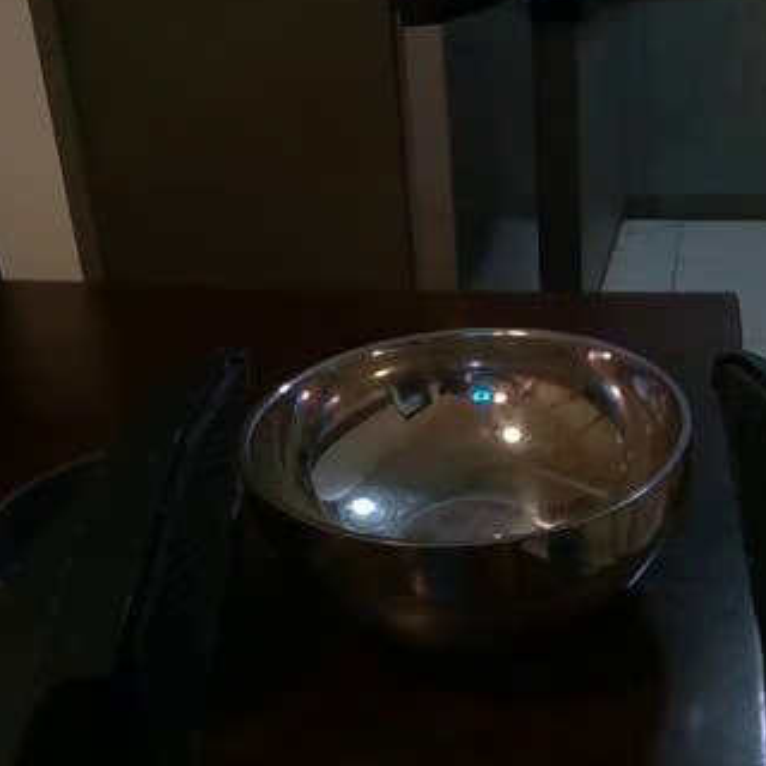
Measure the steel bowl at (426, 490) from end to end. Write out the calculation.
Actual size ~ 14.5 cm
Edge pixels: (255, 504), (682, 471)
Apparent size = sqrt((682 - 255)**2 + (504 - 471)**2) = 428 px
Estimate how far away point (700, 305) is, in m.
0.63
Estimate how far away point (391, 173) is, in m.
1.10
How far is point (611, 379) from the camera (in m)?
0.39
